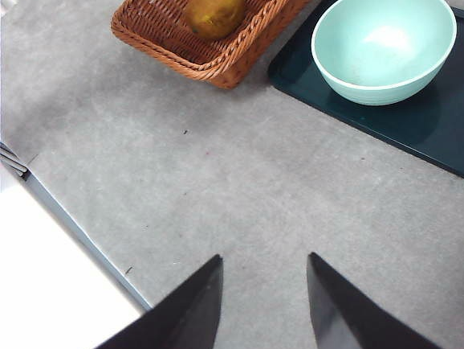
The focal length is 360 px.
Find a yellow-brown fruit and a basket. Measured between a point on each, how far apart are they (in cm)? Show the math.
Yellow-brown fruit: pixel (214, 10), depth ≈ 40.5 cm
Basket: pixel (234, 56), depth ≈ 35.2 cm
Gap in the image plane ≈ 7.4 cm
Depth gap = 40.5 - 35.2 = 5.3 cm
Distance = sqrt(gap in the image plane^2 + depth gap^2) = sqrt(7.4^2 + 5.3^2) = 9.1 cm
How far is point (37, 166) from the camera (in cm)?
45.1
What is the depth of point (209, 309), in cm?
10.1
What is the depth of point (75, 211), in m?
0.404
